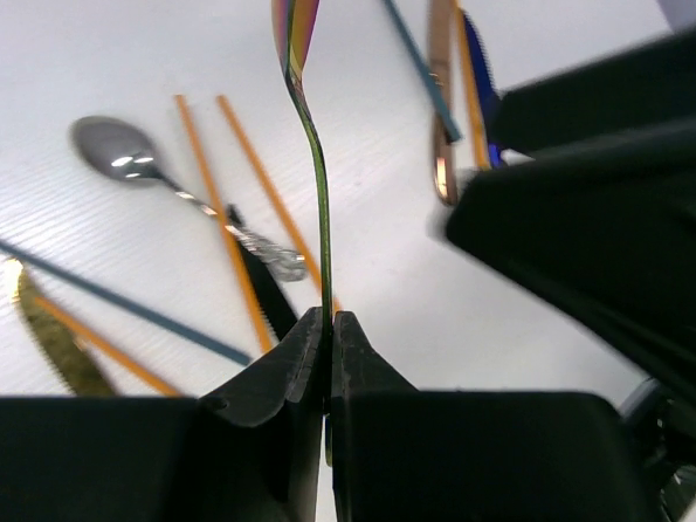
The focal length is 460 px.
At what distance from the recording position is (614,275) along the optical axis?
6.9cm

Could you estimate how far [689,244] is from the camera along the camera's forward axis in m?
0.06

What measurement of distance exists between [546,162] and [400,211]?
26.7 cm

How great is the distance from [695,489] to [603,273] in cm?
49.5

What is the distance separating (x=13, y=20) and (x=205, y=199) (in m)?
0.14

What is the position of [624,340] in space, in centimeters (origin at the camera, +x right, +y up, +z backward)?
(4.5, -1.3, -7.4)

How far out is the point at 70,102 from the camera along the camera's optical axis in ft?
0.87

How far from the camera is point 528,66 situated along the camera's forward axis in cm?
38.5

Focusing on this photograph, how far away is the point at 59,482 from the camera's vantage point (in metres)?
0.03

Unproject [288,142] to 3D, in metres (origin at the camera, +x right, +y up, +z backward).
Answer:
(-0.040, 0.080, -0.308)

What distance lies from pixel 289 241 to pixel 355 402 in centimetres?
27.3

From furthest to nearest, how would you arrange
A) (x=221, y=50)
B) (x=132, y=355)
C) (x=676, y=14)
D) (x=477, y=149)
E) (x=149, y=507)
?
(x=676, y=14) → (x=477, y=149) → (x=221, y=50) → (x=132, y=355) → (x=149, y=507)

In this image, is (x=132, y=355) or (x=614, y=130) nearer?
(x=614, y=130)

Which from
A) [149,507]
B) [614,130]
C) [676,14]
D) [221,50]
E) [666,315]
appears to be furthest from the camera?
[676,14]

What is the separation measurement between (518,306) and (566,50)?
0.759ft

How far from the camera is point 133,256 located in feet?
0.89

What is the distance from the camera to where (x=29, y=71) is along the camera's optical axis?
0.26 m

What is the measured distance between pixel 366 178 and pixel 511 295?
0.493ft

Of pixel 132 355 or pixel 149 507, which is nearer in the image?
pixel 149 507

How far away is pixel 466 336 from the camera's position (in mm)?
346

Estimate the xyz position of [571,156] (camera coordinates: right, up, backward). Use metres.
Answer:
(0.032, 0.015, -0.066)

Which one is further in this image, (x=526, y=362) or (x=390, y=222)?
(x=526, y=362)

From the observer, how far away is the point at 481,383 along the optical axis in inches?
13.69
